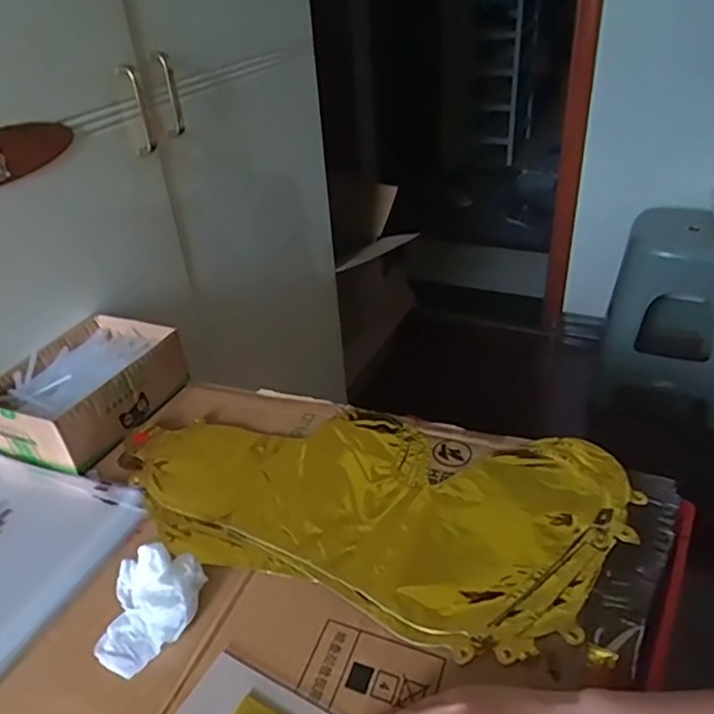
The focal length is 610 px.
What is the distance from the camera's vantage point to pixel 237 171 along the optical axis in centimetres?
131.4

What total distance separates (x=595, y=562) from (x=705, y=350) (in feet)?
6.465

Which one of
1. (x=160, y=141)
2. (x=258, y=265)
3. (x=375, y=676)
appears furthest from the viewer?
(x=258, y=265)

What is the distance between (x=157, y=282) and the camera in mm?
901

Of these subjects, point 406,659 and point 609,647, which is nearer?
point 406,659

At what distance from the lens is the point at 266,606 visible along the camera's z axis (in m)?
0.470

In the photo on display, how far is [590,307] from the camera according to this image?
248.9 centimetres

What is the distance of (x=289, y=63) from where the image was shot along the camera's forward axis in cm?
120.4

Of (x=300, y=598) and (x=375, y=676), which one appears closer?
(x=375, y=676)

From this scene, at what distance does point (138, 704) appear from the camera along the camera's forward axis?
0.414m

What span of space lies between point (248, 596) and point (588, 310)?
2303mm

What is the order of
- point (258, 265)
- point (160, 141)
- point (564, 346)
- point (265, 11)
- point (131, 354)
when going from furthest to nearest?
point (564, 346), point (258, 265), point (265, 11), point (160, 141), point (131, 354)

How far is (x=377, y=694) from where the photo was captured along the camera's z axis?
1.353 feet

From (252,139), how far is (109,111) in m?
0.570

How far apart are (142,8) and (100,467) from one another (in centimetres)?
103.3

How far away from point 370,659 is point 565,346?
2004 mm

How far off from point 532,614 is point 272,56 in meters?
1.122

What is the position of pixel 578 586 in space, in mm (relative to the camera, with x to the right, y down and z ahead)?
(171, 177, 472)

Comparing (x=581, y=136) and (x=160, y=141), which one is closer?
(x=160, y=141)

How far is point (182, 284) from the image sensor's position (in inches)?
36.36

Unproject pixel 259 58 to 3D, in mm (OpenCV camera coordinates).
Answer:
(-194, -595, 1216)

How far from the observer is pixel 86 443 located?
23.91 inches

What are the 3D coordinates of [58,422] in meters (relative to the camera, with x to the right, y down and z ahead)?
(-0.286, 0.063, 0.585)
